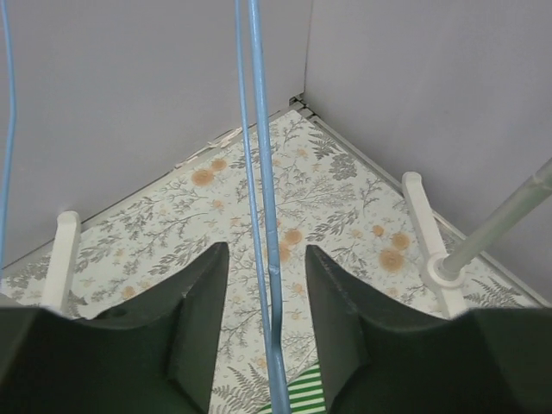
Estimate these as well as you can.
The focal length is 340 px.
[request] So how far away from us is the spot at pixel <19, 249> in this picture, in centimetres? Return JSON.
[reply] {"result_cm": 53.8}
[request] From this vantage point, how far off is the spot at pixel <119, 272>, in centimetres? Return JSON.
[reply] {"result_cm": 52.1}
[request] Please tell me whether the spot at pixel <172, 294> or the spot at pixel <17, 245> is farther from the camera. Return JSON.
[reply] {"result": "spot at pixel <17, 245>"}
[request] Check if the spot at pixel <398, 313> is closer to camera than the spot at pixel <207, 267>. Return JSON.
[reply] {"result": true}
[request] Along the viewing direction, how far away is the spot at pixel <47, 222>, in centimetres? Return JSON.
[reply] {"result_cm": 54.2}
